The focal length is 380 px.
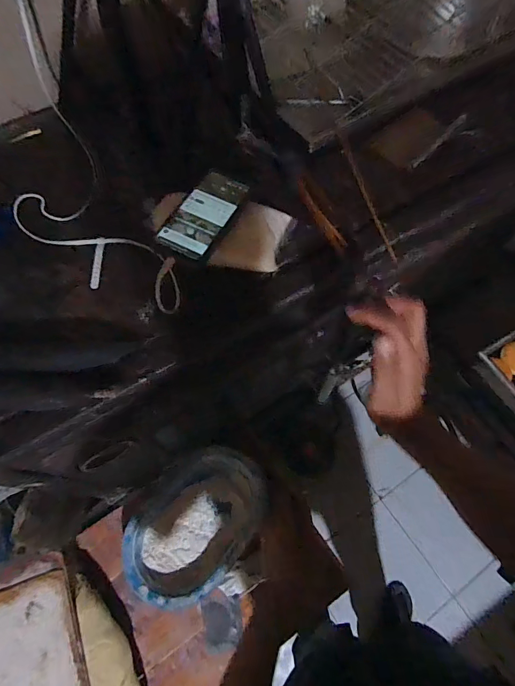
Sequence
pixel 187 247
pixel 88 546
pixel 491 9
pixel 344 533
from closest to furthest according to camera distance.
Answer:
pixel 187 247
pixel 491 9
pixel 88 546
pixel 344 533

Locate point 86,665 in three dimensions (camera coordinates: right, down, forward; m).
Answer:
(-0.320, 0.603, 0.706)

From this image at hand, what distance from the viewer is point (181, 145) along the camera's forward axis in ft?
1.863

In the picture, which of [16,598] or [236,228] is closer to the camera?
[236,228]

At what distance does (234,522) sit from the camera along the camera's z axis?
90.0cm

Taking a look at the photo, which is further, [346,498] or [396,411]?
[346,498]

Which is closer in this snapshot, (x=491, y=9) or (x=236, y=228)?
(x=236, y=228)

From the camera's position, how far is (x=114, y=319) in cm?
53.8

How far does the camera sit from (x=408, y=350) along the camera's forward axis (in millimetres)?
378

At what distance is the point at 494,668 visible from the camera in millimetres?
1059

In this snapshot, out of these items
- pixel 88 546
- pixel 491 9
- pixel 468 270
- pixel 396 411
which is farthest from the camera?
pixel 468 270

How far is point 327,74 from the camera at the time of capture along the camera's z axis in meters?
0.686

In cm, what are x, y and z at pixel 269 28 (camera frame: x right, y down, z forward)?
(2.4, -63.2, 77.2)

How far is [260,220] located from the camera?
0.535m

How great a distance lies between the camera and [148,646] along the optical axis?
80.2 cm

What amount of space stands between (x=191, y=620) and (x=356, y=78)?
3.715 feet

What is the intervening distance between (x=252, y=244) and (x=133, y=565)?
0.703 m

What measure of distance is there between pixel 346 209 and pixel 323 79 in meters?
0.286

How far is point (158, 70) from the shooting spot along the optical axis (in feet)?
1.713

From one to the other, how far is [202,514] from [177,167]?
0.747 meters

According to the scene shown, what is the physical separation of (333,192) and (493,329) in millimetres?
719

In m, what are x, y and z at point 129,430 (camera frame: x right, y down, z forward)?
(-0.207, 0.141, 0.615)

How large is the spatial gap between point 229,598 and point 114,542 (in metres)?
0.298
